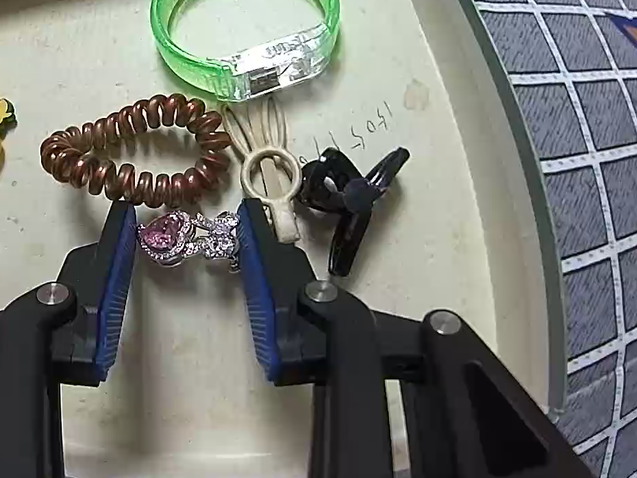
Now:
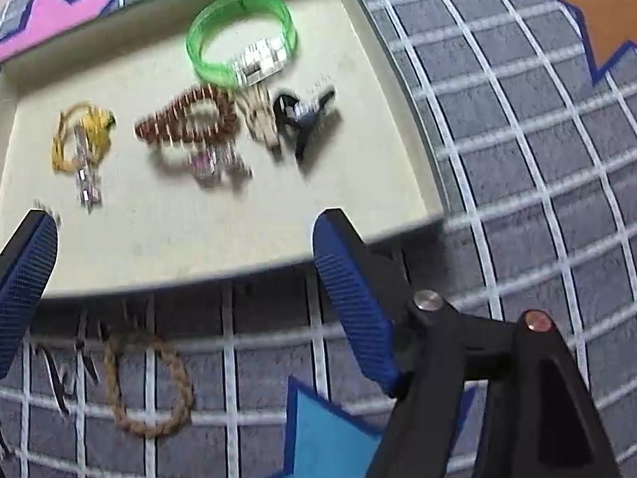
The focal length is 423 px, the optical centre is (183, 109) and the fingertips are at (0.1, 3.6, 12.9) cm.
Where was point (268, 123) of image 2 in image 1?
[280, 185]
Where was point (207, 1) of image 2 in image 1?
out of view
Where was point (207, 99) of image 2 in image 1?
[176, 118]
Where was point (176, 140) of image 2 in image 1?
[114, 187]
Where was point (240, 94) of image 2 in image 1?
[234, 116]
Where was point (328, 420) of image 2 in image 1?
out of view
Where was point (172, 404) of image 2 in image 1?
out of view
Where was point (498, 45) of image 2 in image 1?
[601, 110]
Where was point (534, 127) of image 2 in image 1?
[630, 245]
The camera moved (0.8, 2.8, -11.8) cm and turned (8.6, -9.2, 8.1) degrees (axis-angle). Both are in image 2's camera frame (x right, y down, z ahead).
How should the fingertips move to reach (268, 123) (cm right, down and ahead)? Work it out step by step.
Match in image 1: (280, 185)
Lens distortion: small
Corrected for the turn = (280, 185) rotated by (-8.6, 9.2, -8.1) degrees = (376, 238)
Parallax in y = 238 - 123 = 115 px
Pixels from centre = 238 - 109 = 129 px
Depth = (focal length * move down - pixels from centre * move ahead) / parallax = (423 * 2.8 - 129 * (-11.8)) / 115 = (1184.4 - (-1522.2)) / 115 = 2706.6 / 115 = 23.5 cm
Right of the camera = (x - centre x) * depth / focal length = (268 - 183) * 23.5 / 423 = 4.7 cm
Down from the camera = (y - centre y) * depth / focal length = (123 - 109) * 23.5 / 423 = 0.8 cm
From the fingertips = (right, down, depth) - fingertips = (4.7, 0.8, 23.5) - (0.1, 3.6, 12.9) = (4.6, -2.8, 10.6) cm
Between the fingers? no
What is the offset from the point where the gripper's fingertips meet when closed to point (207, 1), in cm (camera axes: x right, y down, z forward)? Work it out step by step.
Match in image 1: out of view, so can't triangulate
Depth by eye: about 30.3 cm
Right of the camera: about 1.8 cm
Down from the camera: about -7.9 cm
From the fingertips = (right, down, depth) - fingertips = (1.8, -7.9, 30.3) - (0.1, 3.6, 12.9) = (1.7, -11.5, 17.4) cm
Between the fingers? no
